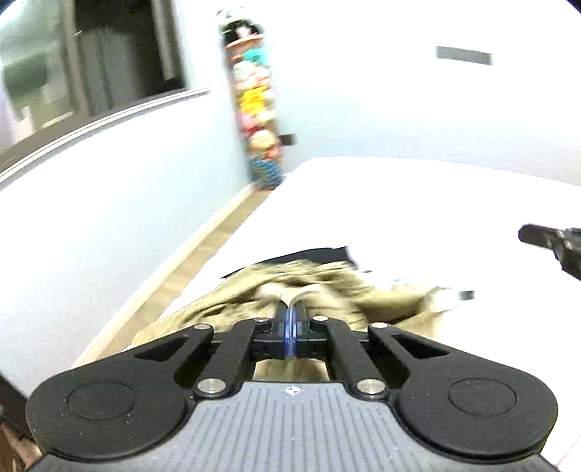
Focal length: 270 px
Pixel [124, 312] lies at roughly 1.1 meters from the camera.
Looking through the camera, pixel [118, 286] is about 1.1 meters away.
